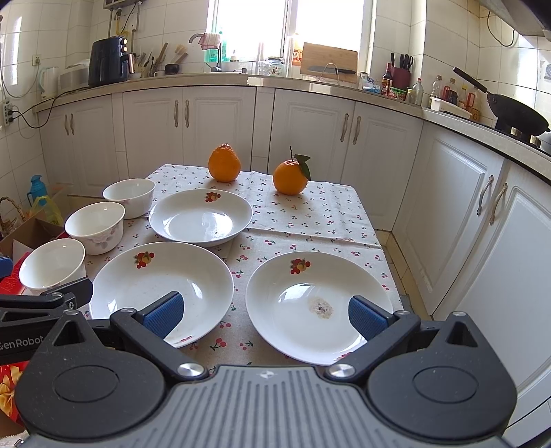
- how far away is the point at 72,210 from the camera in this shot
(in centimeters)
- That's 149.4 centimeters.
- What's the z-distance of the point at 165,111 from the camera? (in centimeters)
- 114.3 centimeters from the camera.
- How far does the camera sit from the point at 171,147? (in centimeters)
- 125.2 centimeters, roughly.
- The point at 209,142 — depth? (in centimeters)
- It's roughly 122.6 centimeters from the lens.
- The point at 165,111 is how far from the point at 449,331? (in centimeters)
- Roughly 140.1 centimeters.
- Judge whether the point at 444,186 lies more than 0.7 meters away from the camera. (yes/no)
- Yes
